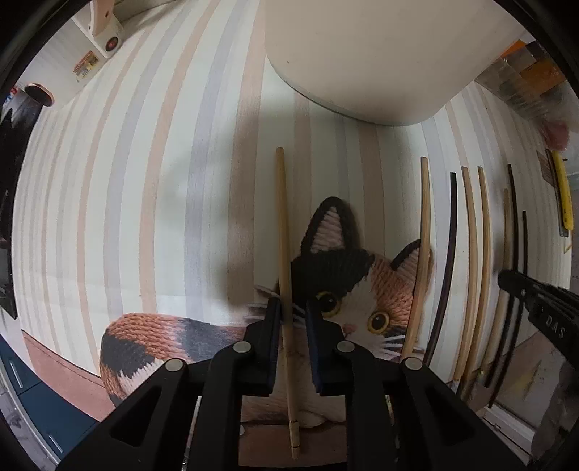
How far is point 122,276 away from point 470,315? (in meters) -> 0.282 meters
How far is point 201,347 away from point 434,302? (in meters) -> 0.172 meters
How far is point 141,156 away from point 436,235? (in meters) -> 0.228 meters
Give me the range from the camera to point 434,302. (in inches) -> 5.6 inches
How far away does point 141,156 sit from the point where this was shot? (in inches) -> 4.9 inches
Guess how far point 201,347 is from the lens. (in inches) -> 5.0 inches
